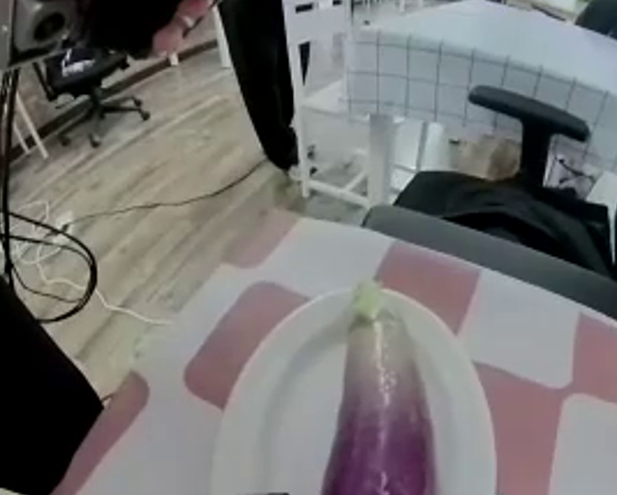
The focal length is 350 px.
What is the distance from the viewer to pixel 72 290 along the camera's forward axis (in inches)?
53.68

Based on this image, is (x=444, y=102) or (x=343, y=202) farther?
(x=343, y=202)

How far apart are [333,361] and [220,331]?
0.07 metres

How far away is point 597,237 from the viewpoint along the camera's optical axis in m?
0.41

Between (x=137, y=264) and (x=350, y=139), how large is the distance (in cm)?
113.6

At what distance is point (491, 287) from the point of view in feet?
0.70

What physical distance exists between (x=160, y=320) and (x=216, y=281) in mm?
1074

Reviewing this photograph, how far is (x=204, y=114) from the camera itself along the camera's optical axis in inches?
96.38

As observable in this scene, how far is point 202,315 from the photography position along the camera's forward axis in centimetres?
22.1

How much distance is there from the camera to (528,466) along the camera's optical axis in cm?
12.8

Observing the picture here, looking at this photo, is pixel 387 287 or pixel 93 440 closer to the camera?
pixel 93 440

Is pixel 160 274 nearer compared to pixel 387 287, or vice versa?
pixel 387 287

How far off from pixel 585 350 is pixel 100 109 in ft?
10.54

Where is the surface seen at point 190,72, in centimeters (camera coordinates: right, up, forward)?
(-111.3, 162.6, 326.1)

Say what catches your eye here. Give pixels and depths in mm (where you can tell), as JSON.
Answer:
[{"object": "white plate", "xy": [253, 382], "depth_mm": 169}, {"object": "eggplant", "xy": [373, 489]}]

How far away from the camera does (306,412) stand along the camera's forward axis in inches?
6.27

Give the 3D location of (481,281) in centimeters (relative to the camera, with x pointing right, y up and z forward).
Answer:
(11.8, -2.0, 22.0)

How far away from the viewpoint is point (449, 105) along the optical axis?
0.74 m
